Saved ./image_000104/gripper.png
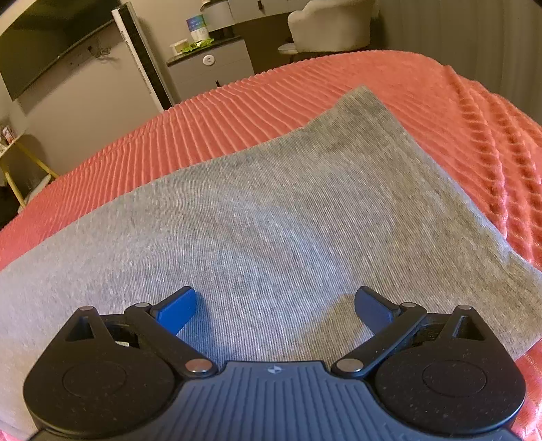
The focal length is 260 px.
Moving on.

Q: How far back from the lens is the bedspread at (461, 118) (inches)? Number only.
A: 7.9
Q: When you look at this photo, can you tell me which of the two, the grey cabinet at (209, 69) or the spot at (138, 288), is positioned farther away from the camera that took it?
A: grey cabinet at (209, 69)
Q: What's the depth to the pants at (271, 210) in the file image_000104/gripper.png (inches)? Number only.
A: 6.7
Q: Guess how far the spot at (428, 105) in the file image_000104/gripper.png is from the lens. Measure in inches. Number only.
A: 8.9
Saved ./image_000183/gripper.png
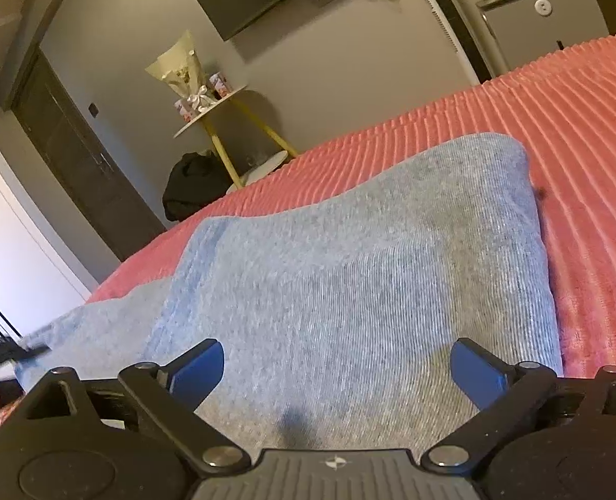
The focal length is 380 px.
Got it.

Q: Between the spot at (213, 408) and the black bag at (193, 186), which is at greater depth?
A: black bag at (193, 186)
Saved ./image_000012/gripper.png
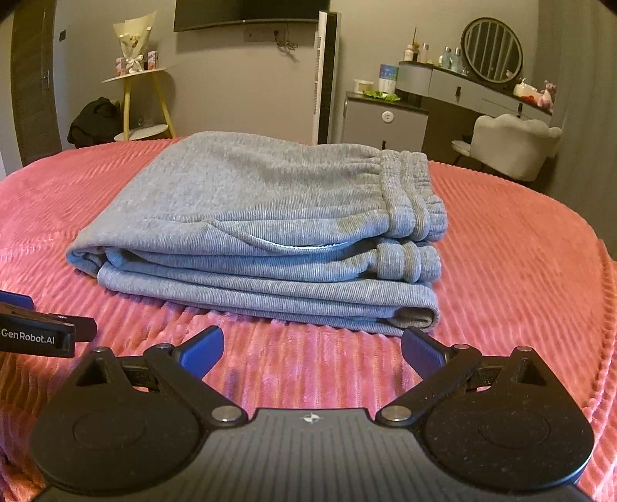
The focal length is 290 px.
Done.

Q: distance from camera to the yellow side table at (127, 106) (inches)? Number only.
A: 49.7
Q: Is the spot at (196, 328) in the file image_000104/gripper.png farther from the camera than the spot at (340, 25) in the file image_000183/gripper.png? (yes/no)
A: No.
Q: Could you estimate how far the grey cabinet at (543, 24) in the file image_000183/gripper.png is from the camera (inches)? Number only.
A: 34.2
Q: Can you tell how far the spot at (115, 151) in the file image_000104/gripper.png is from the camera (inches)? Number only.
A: 14.5
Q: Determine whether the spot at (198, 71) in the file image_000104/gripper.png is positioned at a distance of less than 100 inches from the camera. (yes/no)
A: Yes.
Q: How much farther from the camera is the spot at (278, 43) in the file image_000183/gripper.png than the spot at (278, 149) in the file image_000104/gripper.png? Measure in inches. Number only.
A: 57.9
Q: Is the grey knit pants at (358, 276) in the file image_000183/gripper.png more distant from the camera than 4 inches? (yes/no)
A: Yes.
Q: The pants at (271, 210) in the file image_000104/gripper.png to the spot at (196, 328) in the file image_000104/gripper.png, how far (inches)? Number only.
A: 3.4
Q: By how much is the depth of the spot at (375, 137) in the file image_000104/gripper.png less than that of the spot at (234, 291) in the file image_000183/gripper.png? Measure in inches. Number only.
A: 3.0
